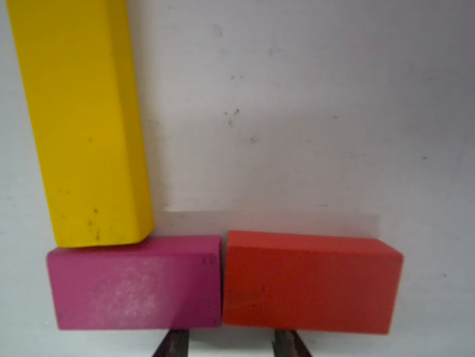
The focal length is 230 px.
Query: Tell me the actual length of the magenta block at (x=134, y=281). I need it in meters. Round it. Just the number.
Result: 0.06
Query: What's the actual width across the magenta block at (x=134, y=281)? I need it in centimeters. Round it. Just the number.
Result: 3
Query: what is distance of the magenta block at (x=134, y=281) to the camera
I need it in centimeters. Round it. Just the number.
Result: 8
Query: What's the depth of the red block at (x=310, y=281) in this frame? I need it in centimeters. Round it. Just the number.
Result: 8
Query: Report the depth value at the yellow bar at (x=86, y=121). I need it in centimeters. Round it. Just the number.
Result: 7
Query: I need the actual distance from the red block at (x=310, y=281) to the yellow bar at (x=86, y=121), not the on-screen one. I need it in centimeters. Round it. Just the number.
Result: 9
